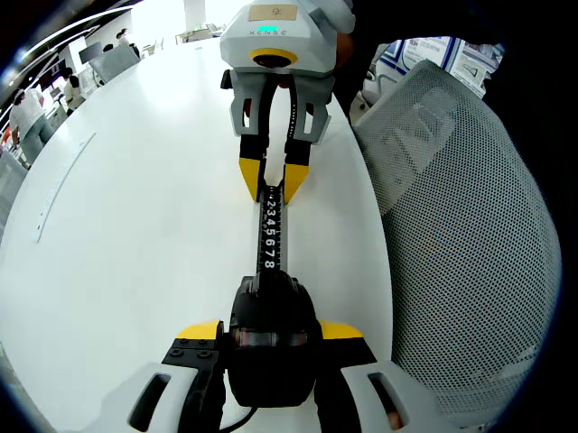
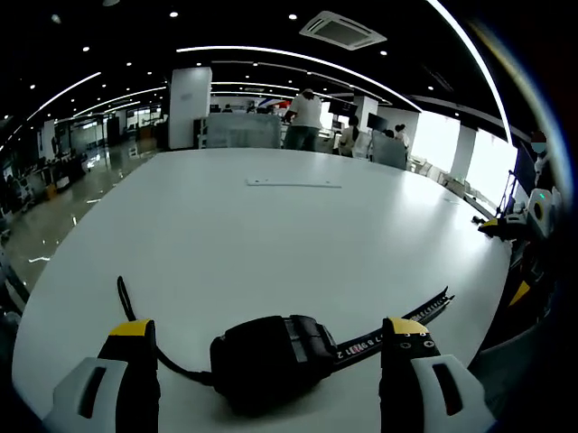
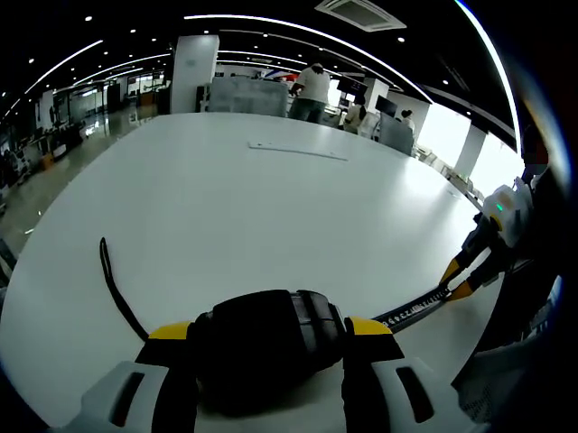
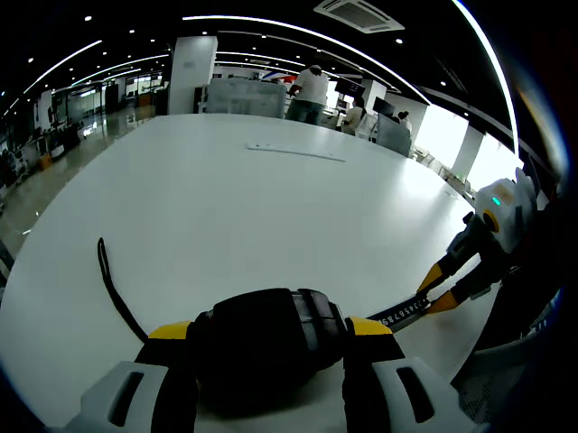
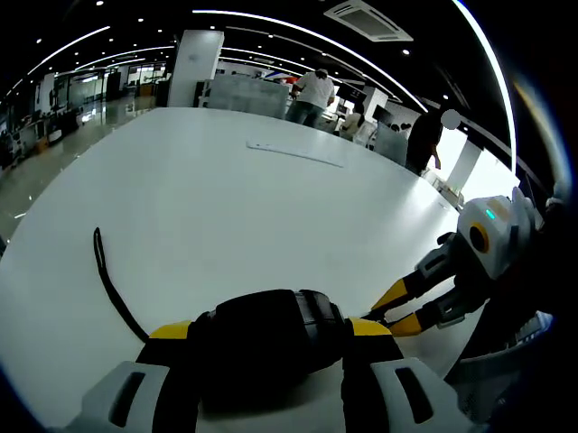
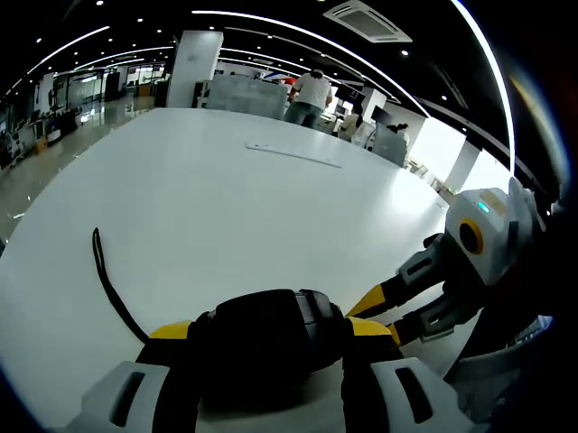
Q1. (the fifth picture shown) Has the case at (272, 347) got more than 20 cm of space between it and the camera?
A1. No.

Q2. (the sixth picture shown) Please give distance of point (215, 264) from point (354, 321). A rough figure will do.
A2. Around 13 cm.

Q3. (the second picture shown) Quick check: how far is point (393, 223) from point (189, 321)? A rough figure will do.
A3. Around 42 cm.

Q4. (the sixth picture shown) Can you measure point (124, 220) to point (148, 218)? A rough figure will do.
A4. Around 3 cm.

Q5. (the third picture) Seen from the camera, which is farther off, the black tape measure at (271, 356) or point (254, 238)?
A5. Point (254, 238).

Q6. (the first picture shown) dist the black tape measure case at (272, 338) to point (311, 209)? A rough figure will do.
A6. Around 15 cm.

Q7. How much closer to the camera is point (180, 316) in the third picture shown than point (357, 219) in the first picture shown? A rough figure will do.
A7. 7 cm.

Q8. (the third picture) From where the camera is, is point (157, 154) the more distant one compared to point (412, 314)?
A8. Yes.

